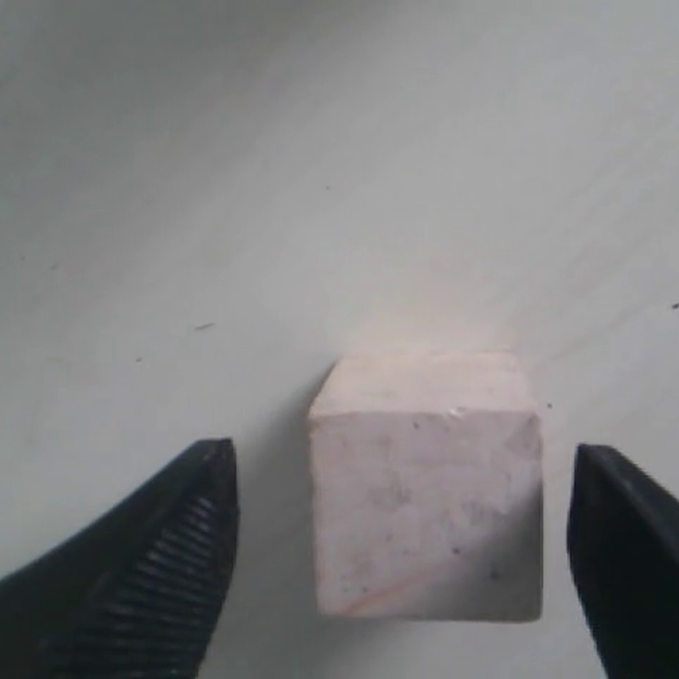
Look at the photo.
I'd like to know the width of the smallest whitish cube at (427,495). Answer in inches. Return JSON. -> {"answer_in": 1.5}
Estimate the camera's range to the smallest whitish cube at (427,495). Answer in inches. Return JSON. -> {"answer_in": 4.6}
